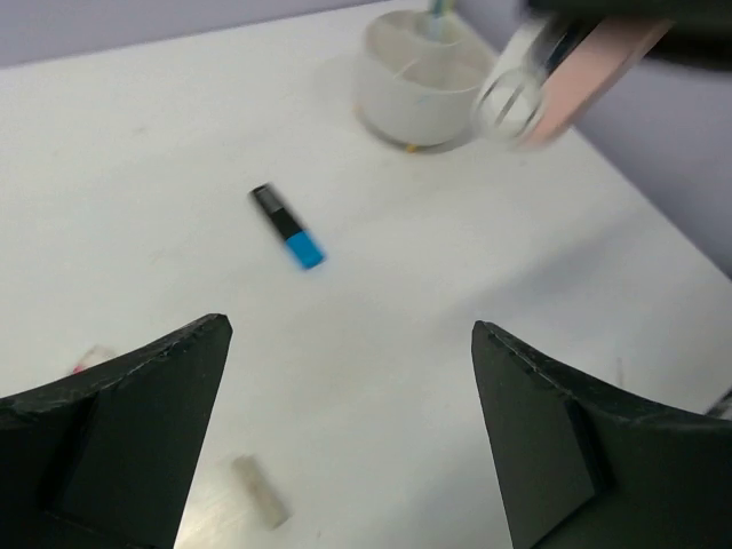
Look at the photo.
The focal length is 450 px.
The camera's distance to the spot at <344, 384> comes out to 38.5 cm.
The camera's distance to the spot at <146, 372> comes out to 9.7 cm.
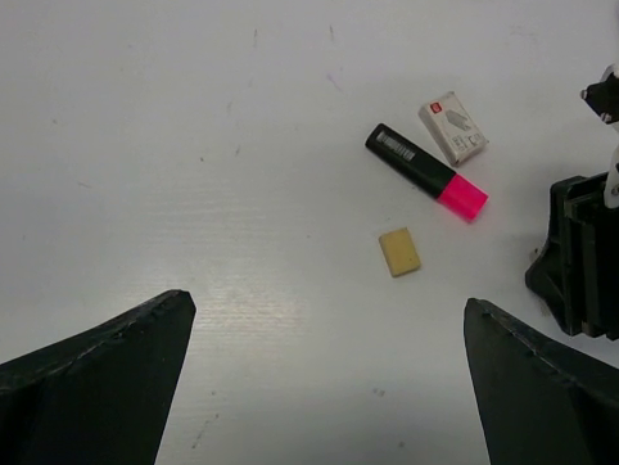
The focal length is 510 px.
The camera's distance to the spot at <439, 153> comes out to 40.8 cm.
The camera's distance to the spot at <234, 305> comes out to 37.1 cm.
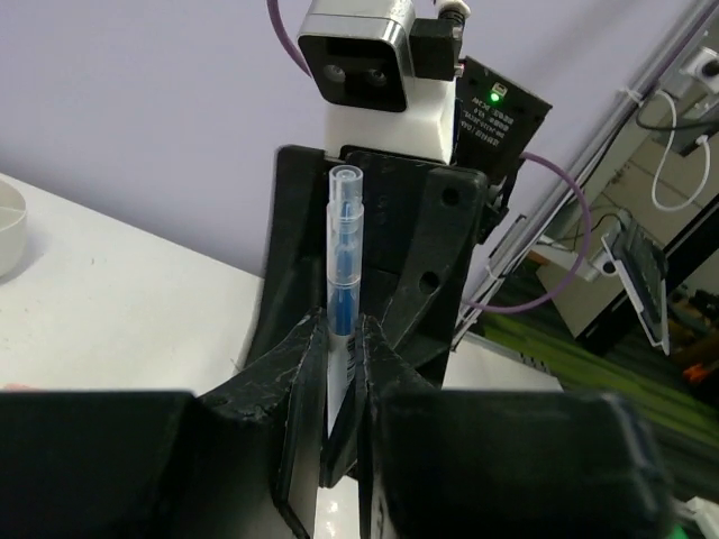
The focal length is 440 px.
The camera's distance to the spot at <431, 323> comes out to 19.2 cm.
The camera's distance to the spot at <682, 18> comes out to 59.3 cm.
